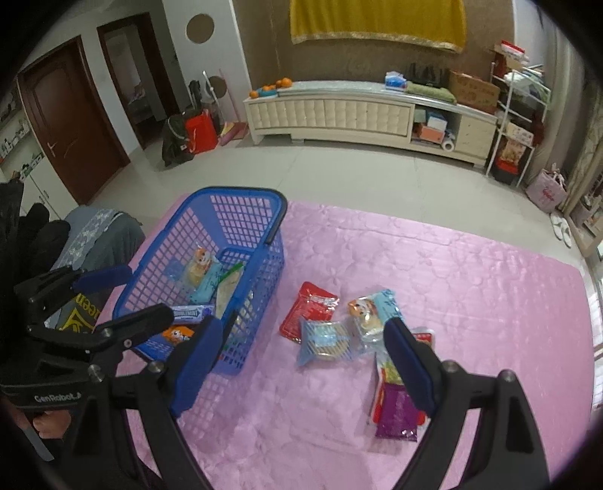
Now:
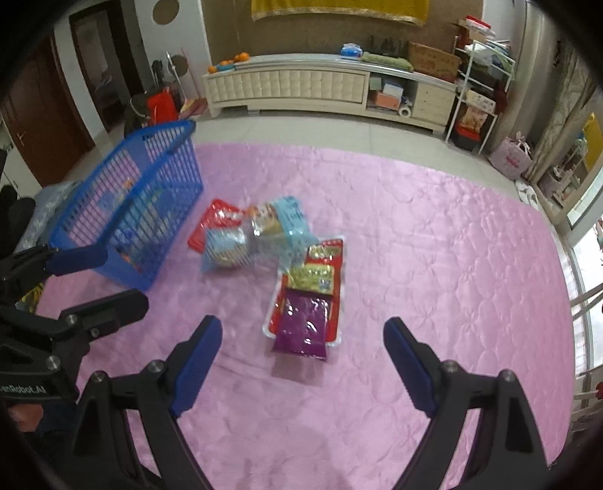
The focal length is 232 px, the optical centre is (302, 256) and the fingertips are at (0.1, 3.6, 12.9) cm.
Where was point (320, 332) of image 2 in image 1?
[414, 419]
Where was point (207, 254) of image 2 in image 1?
[308, 348]
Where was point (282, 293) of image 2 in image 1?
[381, 387]
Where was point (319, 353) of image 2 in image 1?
[412, 436]
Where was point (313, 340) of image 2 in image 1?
[408, 427]
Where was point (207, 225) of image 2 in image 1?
[301, 313]
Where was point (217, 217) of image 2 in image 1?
[309, 303]
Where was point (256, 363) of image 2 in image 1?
[356, 444]
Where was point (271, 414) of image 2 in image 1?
[364, 479]
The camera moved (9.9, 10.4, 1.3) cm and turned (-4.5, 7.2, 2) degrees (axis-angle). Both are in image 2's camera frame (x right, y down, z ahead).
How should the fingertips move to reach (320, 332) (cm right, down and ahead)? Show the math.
Same point in image 1: (414, 419)
Lens distortion: too large to triangulate
Depth ≈ 23.3 cm
Right of the camera ≈ 1.9 cm
Down from the camera ≈ 7.9 cm
From the fingertips = (right, down, depth) - fingertips = (1.9, 7.9, 23.3) - (0.1, 3.6, 12.9) = (1.8, 4.3, 10.4) cm
Between the fingers? no
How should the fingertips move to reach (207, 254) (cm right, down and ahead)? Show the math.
Same point in image 1: (308, 348)
Lens distortion: too large to triangulate
Depth ≈ 29.1 cm
Right of the camera ≈ -12.7 cm
Down from the camera ≈ -0.2 cm
From the fingertips = (right, down, depth) - fingertips = (-12.7, -0.2, 29.1) - (0.1, 3.6, 12.9) = (-12.8, -3.8, 16.2) cm
Between the fingers? no
